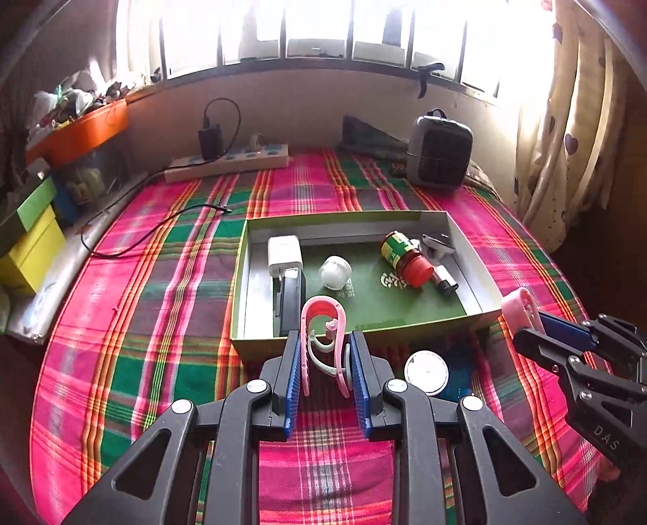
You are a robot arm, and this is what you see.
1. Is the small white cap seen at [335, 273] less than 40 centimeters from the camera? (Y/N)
Y
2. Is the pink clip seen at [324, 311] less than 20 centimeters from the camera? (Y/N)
Y
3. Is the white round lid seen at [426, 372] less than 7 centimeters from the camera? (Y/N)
N
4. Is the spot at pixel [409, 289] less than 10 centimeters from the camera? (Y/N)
N
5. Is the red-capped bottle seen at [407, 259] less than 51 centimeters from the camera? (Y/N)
Y
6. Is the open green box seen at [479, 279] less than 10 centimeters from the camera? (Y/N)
N
